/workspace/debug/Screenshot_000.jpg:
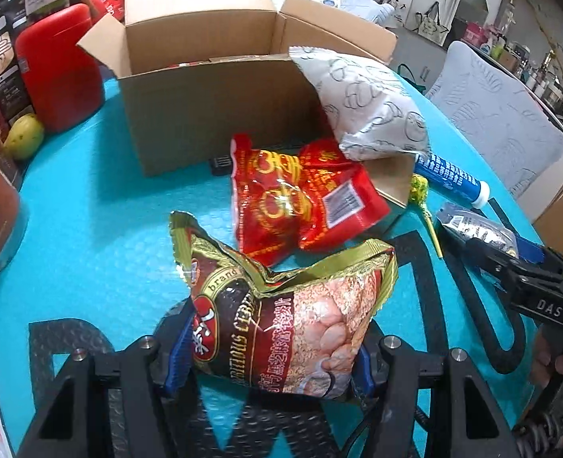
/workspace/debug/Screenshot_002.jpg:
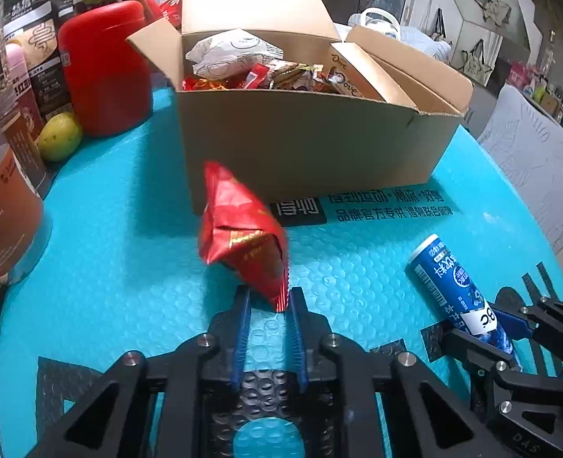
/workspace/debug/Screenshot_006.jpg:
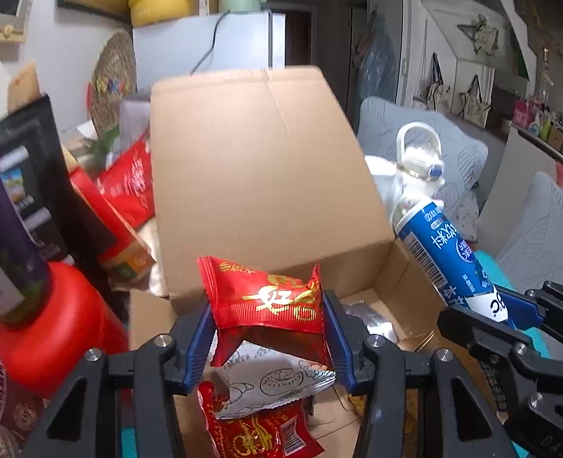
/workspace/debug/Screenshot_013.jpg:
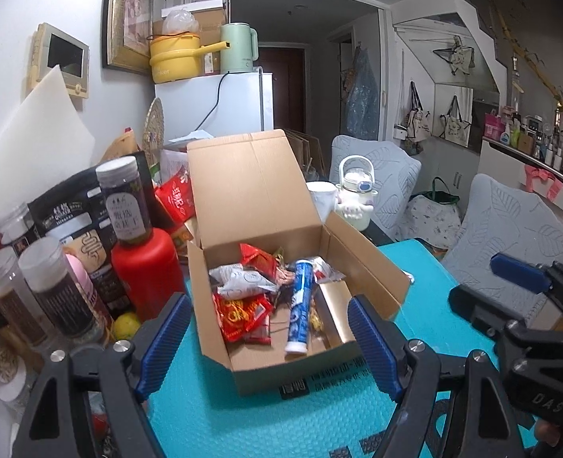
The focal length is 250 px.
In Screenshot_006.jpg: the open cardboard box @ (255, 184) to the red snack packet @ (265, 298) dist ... 0.14 m
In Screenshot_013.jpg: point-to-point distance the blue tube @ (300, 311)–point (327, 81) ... 3.41 m
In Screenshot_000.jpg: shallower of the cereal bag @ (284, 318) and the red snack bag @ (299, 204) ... the cereal bag
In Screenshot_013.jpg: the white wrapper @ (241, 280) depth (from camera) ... 0.36 m
